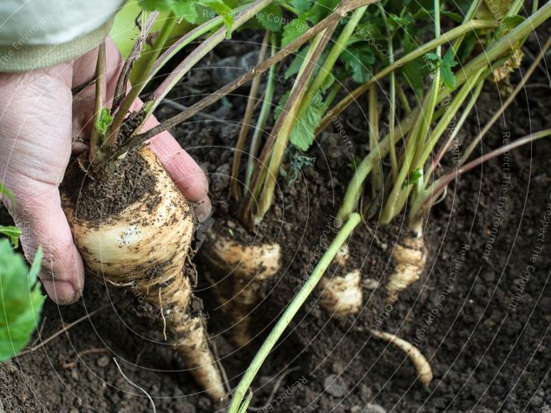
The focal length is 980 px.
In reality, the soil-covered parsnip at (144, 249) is 7 centimeters wide.
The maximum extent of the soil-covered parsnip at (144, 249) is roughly 16 centimeters.
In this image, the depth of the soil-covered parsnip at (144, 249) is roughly 61 centimeters.
